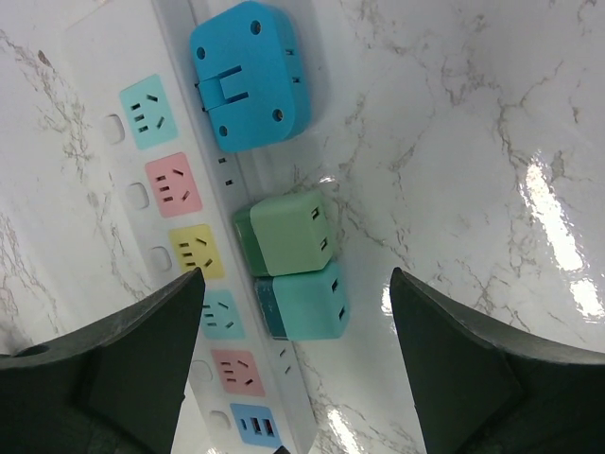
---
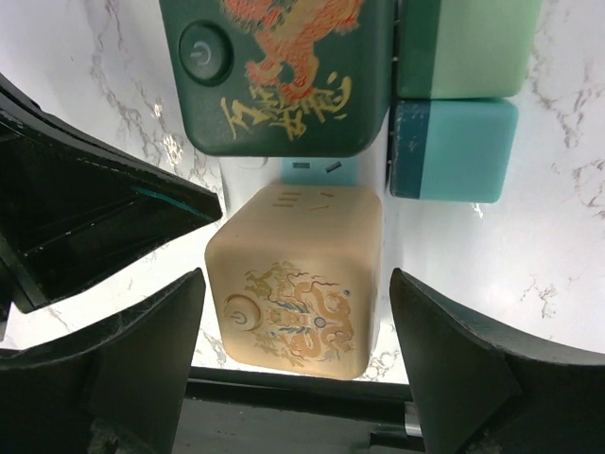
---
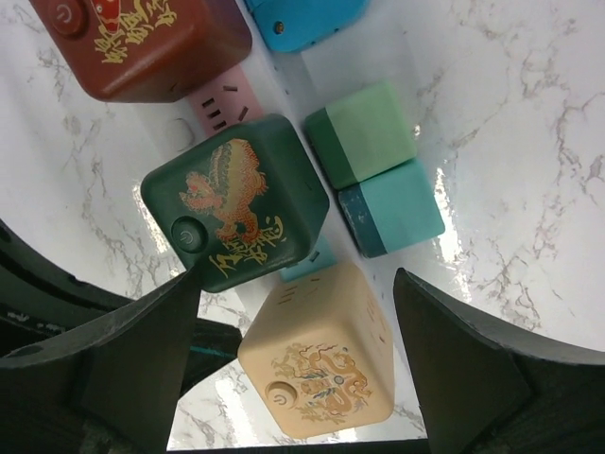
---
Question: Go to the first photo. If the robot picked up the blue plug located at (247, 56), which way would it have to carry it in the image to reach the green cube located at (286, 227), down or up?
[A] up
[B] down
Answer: B

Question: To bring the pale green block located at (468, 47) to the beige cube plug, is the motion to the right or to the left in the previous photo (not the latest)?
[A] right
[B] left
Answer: B

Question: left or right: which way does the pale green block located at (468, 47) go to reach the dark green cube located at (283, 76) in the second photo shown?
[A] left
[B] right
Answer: A

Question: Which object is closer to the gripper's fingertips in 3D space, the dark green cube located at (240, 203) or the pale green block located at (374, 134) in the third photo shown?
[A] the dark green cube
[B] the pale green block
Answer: A

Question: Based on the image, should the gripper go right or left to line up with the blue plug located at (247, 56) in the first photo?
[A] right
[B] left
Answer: B

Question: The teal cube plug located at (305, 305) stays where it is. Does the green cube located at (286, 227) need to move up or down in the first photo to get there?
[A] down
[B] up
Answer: A

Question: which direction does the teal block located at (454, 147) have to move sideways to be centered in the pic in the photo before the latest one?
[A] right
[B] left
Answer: B

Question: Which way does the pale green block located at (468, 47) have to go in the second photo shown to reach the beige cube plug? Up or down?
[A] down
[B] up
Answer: A

